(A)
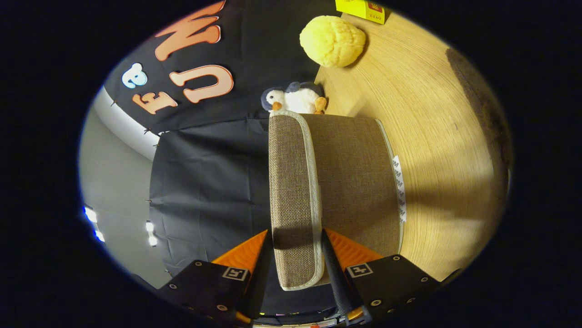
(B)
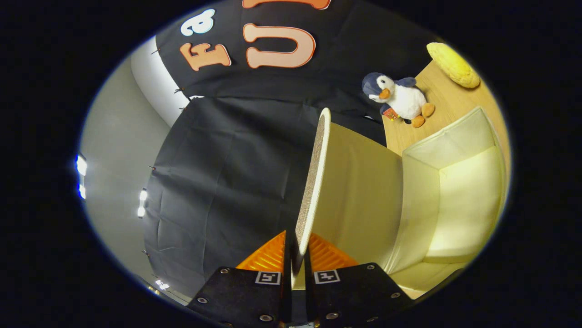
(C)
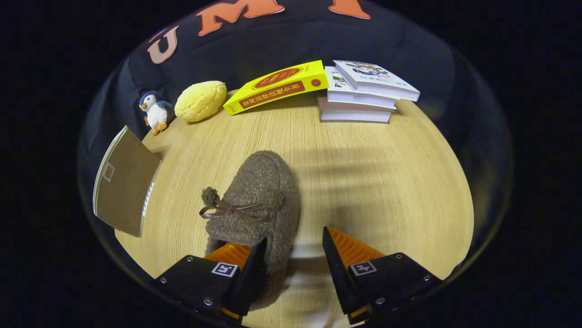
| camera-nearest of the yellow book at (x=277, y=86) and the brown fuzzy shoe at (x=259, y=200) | brown fuzzy shoe |
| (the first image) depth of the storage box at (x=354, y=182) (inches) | 6.8 |
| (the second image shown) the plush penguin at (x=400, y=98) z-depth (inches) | 11.5 |
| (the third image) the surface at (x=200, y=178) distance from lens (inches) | 9.8 |
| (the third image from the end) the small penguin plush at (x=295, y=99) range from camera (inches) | 16.8 |
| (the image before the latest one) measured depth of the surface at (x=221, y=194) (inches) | 28.0 |
